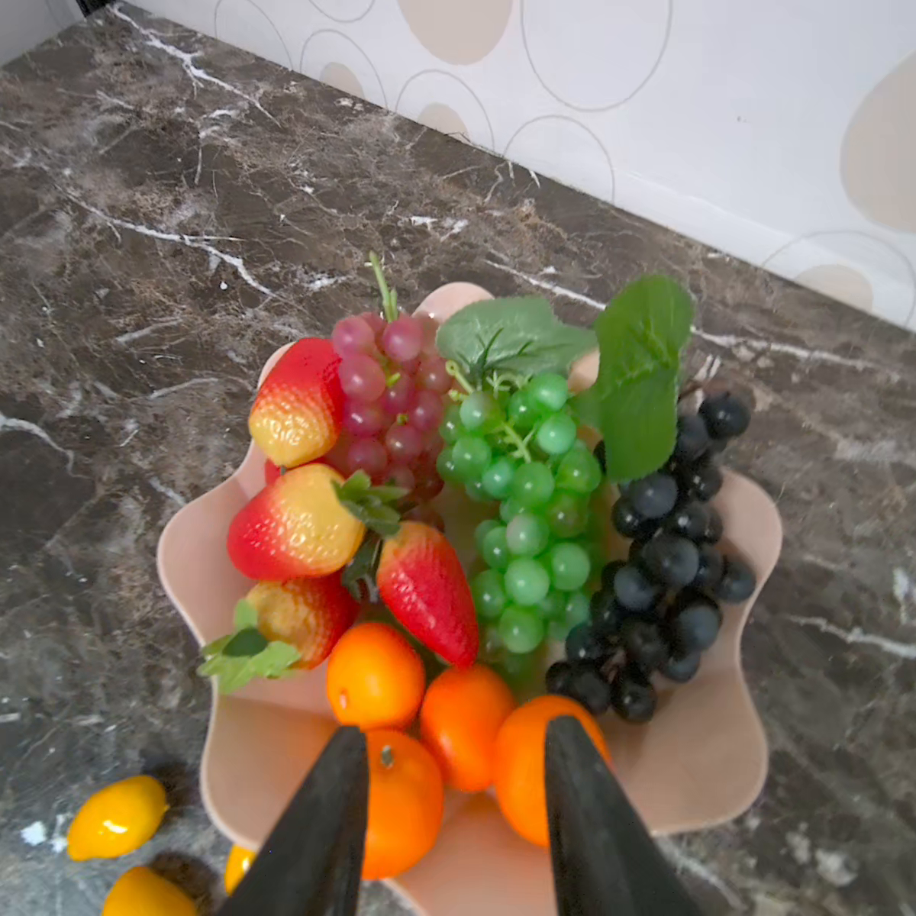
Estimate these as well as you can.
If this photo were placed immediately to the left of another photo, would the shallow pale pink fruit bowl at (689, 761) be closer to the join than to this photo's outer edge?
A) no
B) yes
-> B
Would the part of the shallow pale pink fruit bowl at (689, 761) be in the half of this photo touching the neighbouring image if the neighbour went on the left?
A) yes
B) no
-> B
